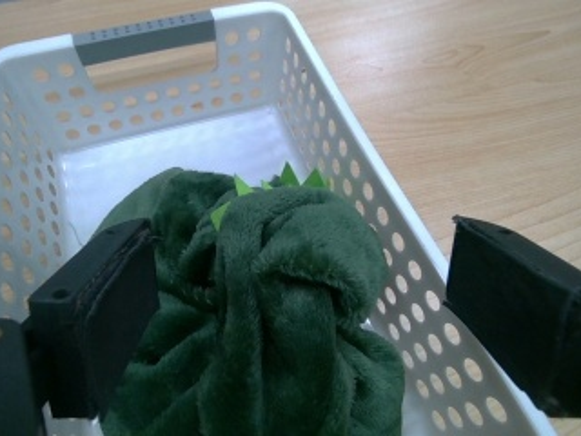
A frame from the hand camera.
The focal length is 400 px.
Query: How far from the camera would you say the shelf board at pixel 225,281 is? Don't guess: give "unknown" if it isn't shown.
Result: unknown
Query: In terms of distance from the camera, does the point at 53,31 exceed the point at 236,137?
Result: Yes
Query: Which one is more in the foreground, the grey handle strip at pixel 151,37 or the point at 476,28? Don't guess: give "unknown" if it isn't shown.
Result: Looks like the grey handle strip at pixel 151,37.
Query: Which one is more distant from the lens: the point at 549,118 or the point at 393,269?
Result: Probably the point at 549,118.
